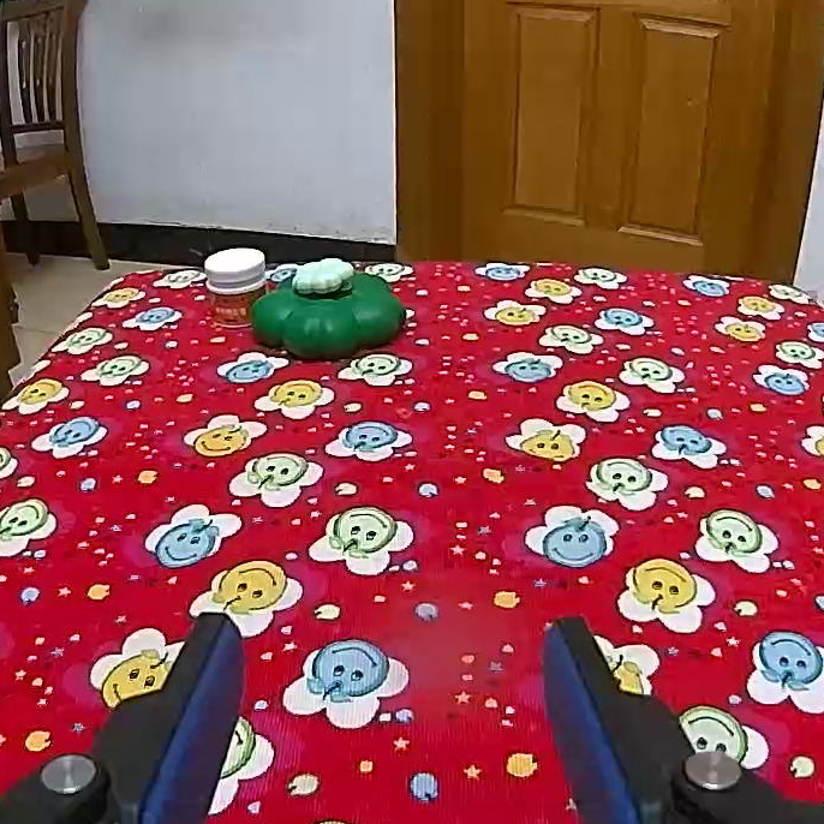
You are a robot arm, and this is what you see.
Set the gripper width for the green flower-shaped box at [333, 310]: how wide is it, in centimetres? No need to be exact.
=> About 9 cm across.
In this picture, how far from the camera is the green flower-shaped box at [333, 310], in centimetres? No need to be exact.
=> Depth: 44 cm.
